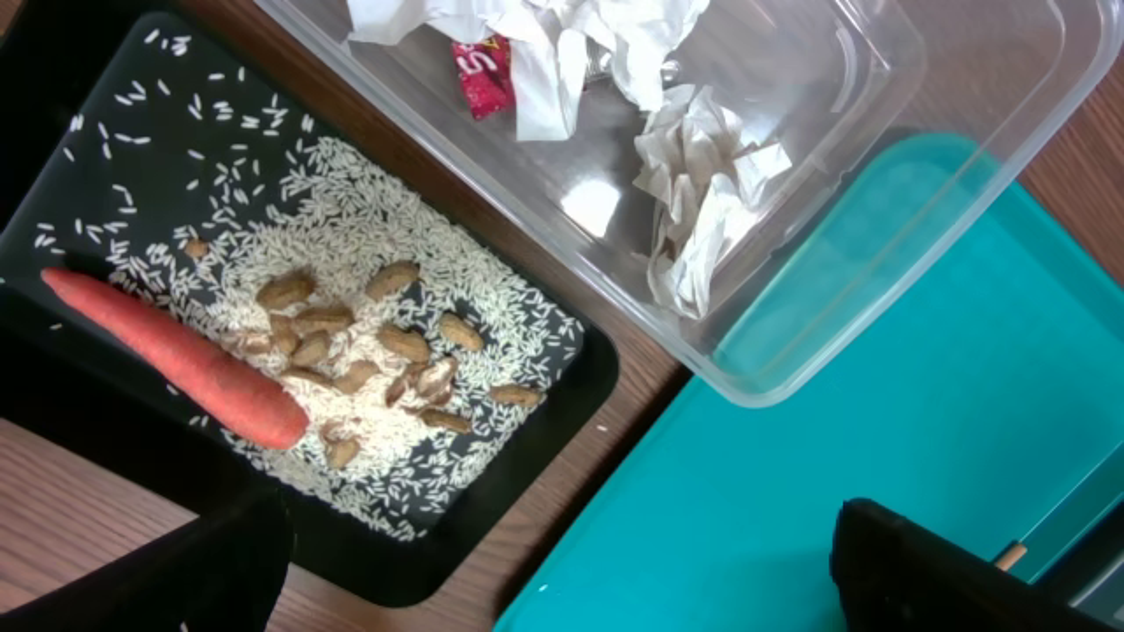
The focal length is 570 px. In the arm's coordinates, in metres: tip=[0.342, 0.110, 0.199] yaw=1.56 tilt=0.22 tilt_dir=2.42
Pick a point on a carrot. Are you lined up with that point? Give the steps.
Carrot: pixel (239, 395)
Going straight down, the gripper lands at: (503, 270)
Offset right in the image ≈ -0.126 m
Offset up in the image ≈ -0.053 m
Image right, in the arm's axes = (cos(yaw), sin(yaw)) = (cos(1.56), sin(1.56)) = (0.011, 1.000)
Image up, in the arm's axes = (-sin(yaw), cos(yaw)) = (-1.000, 0.011)
Move = offset right · image right + offset up · image up = -0.126 · (0.011, 1.000) + (-0.053) · (-1.000, 0.011) = (0.052, -0.127) m
Goal = tip + move = (0.342, 0.110) + (0.052, -0.127) = (0.394, -0.017) m
Distance to move = √(0.052² + (-0.127)²) = 0.137 m
Lined up (within 0.02 m)? 0.137 ≥ 0.02, so no
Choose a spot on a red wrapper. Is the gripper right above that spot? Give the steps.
Red wrapper: pixel (482, 58)
Going straight down, the gripper lands at: (503, 270)
Offset right in the image ≈ -0.008 m
Offset up in the image ≈ 0.094 m
Image right, in the arm's axes = (cos(yaw), sin(yaw)) = (cos(1.56), sin(1.56)) = (0.011, 1.000)
Image up, in the arm's axes = (-sin(yaw), cos(yaw)) = (-1.000, 0.011)
Move = offset right · image right + offset up · image up = -0.008 · (0.011, 1.000) + 0.094 · (-1.000, 0.011) = (-0.094, -0.007) m
Goal = tip + move = (0.342, 0.110) + (-0.094, -0.007) = (0.248, 0.103) m
Distance to move = √((-0.094)² + (-0.007)²) = 0.094 m
Lined up (within 0.02 m)? 0.094 ≥ 0.02, so no
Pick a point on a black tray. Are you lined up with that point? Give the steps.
Black tray: pixel (83, 392)
Going straight down, the gripper lands at: (503, 270)
Offset right in the image ≈ -0.202 m
Offset up in the image ≈ -0.054 m
Image right, in the arm's axes = (cos(yaw), sin(yaw)) = (cos(1.56), sin(1.56)) = (0.011, 1.000)
Image up, in the arm's axes = (-sin(yaw), cos(yaw)) = (-1.000, 0.011)
Move = offset right · image right + offset up · image up = -0.202 · (0.011, 1.000) + (-0.054) · (-1.000, 0.011) = (0.052, -0.203) m
Goal = tip + move = (0.342, 0.110) + (0.052, -0.203) = (0.394, -0.093) m
Distance to move = √(0.052² + (-0.203)²) = 0.210 m
Lined up (within 0.02 m)? 0.210 ≥ 0.02, so no
